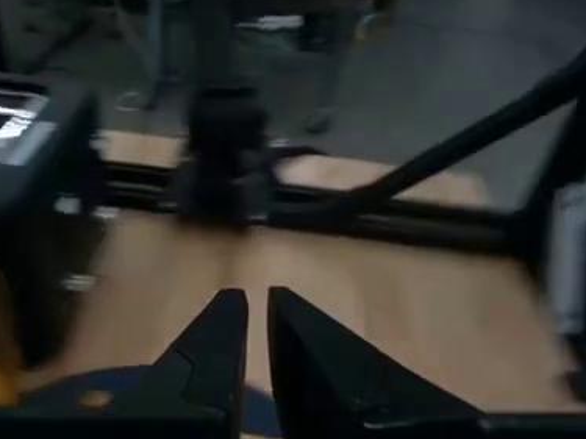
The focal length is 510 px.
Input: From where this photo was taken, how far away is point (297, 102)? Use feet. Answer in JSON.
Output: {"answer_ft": 9.7}
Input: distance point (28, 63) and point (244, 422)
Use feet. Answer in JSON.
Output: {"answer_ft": 10.4}
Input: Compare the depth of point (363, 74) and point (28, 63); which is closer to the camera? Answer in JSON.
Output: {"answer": "point (28, 63)"}
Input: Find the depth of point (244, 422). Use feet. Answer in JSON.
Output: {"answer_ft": 1.3}
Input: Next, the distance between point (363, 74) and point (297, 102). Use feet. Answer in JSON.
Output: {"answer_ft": 2.4}
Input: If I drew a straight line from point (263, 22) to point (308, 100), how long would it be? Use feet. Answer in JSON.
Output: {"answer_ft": 1.7}
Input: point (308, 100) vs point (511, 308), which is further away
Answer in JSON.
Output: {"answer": "point (308, 100)"}
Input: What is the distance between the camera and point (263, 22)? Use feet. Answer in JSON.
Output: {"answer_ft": 9.6}
